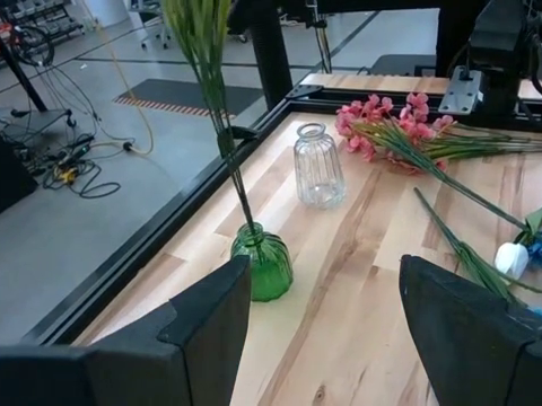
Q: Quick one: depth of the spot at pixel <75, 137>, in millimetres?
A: The depth is 2971 millimetres.
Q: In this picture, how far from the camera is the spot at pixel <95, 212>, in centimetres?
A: That's 214.4 centimetres.
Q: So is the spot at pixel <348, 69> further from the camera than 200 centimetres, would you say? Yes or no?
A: yes
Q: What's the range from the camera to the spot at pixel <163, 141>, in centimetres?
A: That's 262.8 centimetres.
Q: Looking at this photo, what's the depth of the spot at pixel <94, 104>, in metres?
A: It's roughly 3.410 metres from the lens.
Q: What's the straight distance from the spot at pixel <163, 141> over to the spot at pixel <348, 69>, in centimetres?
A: Around 156.6 centimetres, point to point.
